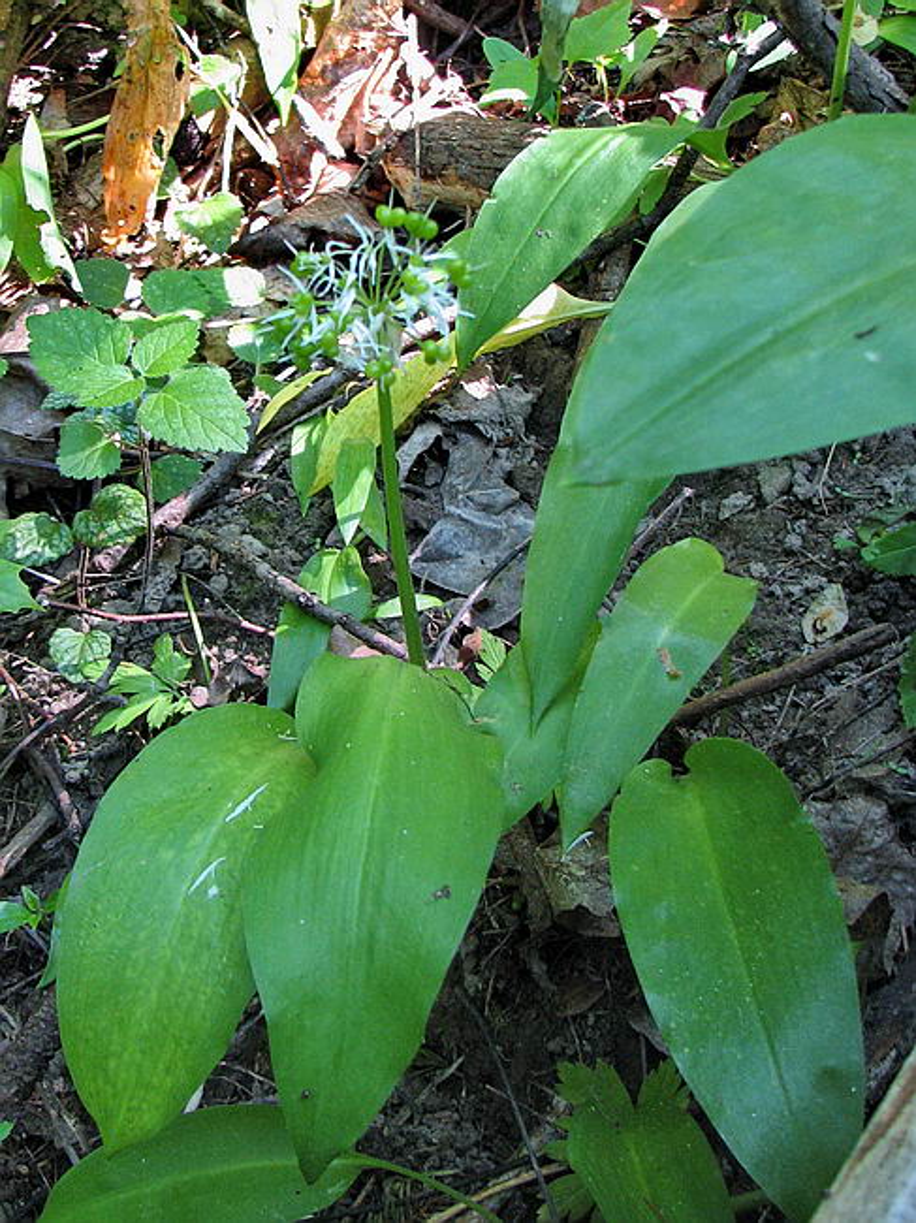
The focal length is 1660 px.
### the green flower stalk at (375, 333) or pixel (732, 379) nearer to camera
Pixel (732, 379)

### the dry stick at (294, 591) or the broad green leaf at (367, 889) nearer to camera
The broad green leaf

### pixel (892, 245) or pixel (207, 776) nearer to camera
Pixel (892, 245)

